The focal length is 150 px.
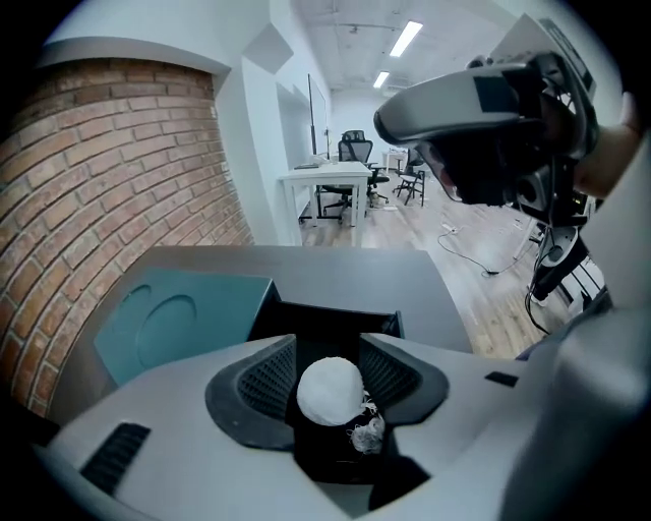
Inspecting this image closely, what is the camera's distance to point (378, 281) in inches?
8.91

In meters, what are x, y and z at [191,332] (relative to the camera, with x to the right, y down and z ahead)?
(-0.116, 0.062, 0.098)

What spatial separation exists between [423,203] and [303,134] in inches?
93.43

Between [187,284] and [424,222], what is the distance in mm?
2494

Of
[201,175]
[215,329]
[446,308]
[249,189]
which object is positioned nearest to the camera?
[215,329]

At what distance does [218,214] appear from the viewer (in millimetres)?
684

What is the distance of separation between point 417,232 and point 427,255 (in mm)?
1822

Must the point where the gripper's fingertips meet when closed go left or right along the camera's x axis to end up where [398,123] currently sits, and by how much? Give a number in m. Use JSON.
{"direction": "right", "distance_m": 0.029}

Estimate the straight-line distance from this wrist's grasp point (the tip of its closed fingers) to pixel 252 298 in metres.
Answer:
0.078

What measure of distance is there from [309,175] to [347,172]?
0.780 feet

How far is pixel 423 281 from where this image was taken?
0.723ft

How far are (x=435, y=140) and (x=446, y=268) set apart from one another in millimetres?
1661

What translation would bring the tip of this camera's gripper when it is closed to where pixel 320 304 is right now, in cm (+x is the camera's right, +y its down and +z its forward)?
(-1.6, 0.7, 8.9)

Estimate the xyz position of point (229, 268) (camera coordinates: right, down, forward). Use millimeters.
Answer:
(-183, 16, 259)

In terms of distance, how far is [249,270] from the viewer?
253 millimetres

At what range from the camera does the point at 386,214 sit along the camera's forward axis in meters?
2.180

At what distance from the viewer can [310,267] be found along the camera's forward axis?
256mm

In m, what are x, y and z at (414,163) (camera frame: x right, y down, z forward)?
(1.612, -1.782, 2.341)

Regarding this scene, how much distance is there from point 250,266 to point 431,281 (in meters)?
0.312

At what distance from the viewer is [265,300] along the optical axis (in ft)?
0.424

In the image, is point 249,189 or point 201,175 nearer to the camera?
point 201,175

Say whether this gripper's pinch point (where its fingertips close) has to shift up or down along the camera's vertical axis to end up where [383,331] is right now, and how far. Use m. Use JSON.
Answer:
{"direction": "down", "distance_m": 0.020}

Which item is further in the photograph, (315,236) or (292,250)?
(315,236)

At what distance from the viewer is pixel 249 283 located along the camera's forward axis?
138 mm

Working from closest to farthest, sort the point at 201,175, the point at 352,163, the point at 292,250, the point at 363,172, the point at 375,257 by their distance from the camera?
the point at 375,257 → the point at 292,250 → the point at 201,175 → the point at 363,172 → the point at 352,163

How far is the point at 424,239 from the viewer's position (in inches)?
65.42

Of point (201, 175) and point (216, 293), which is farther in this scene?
point (201, 175)
